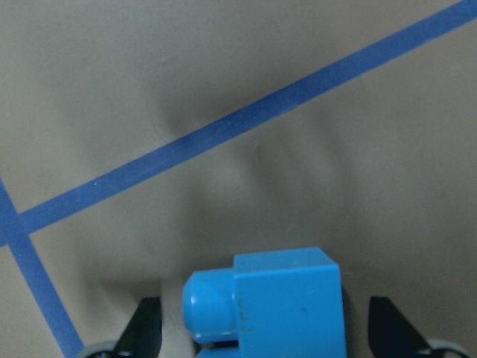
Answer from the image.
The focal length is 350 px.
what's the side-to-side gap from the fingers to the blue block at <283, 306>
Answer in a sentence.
The sideways correction needed to align the end effector with the blue block at <283, 306> is 0.3 cm to the right.
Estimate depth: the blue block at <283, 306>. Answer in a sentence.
The camera depth at the blue block at <283, 306> is 11.8 cm.
